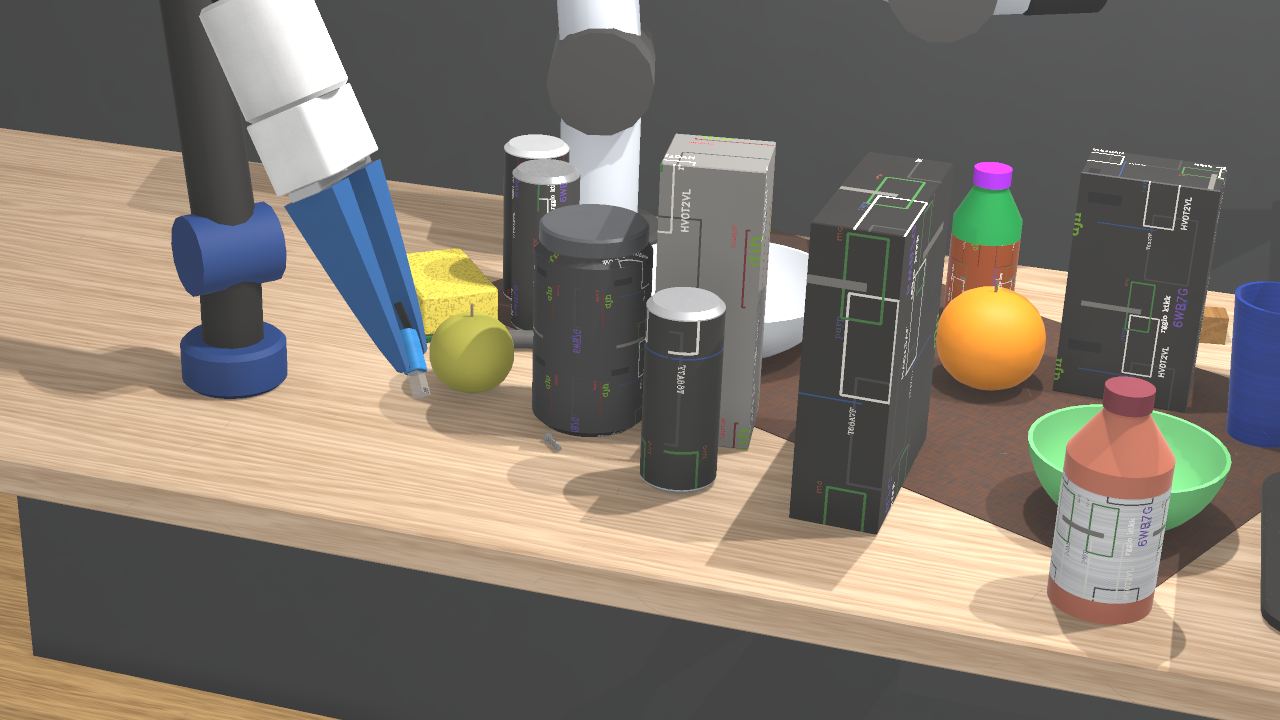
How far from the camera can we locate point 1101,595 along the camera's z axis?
1.221 m

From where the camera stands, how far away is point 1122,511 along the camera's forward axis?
3.926 ft

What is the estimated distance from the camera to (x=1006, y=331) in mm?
1492

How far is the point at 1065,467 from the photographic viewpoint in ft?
4.005

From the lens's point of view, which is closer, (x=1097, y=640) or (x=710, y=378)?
(x=1097, y=640)

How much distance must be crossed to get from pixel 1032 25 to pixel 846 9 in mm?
188

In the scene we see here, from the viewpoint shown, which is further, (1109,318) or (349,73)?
(349,73)

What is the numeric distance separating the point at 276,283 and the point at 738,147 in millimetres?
484

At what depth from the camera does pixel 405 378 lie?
59.92 inches

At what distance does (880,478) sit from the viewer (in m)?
1.303

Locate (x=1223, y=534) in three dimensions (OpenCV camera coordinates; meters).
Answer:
(0.390, 0.117, 1.338)

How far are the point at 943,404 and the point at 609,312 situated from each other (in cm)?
28.3

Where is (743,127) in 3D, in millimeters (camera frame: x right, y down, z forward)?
(110, -246, 2122)

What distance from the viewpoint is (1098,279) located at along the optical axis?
1.495 meters

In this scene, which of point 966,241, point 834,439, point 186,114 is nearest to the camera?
point 834,439

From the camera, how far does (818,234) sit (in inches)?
49.35

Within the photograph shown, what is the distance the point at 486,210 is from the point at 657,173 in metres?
0.346
